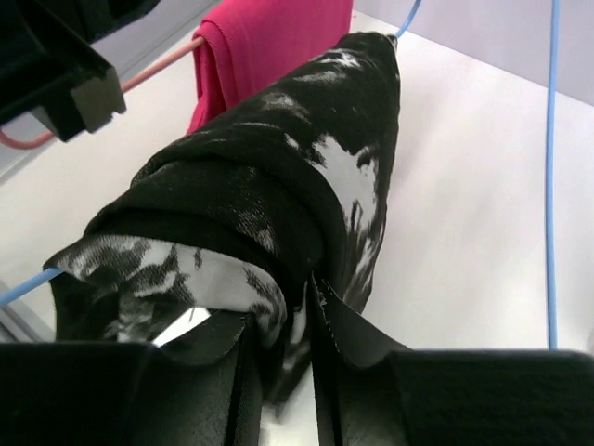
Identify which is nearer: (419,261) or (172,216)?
(172,216)

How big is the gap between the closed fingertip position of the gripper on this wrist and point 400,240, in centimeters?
34.2

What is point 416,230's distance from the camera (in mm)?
468

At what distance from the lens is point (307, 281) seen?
0.127 meters

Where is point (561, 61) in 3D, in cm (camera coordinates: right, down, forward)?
(38.9, -24.1, 52.8)

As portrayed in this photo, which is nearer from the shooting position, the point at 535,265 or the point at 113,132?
the point at 535,265

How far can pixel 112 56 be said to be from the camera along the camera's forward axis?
654mm

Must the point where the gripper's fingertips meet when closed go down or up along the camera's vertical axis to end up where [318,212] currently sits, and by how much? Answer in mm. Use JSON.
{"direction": "up", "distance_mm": 25}

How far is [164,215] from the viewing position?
0.115 meters

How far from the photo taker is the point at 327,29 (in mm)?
374

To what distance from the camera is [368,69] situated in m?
0.200

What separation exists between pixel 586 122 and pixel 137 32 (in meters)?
0.767

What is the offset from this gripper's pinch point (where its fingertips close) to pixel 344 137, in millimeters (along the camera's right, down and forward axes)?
(25, -60, 15)

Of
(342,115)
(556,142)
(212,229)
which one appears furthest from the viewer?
(556,142)

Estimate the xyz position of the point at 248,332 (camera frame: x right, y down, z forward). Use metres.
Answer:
(-0.012, 0.025, 0.087)

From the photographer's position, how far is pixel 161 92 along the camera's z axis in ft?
1.955

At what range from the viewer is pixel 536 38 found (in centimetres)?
52.4

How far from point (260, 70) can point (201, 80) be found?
5.0cm

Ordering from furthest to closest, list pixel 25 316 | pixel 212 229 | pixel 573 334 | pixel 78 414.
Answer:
pixel 25 316, pixel 573 334, pixel 212 229, pixel 78 414

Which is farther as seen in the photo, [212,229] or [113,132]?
[113,132]

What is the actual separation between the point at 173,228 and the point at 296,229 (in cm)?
4.1

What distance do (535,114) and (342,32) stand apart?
1.112 feet

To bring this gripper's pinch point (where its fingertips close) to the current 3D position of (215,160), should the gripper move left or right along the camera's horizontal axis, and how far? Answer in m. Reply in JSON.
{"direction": "left", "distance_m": 0.025}

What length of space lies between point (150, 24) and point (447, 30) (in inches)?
21.16

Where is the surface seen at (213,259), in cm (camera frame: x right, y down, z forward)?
(-2.4, 1.0, 10.6)

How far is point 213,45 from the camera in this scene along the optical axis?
0.837 feet

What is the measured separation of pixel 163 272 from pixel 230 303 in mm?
22
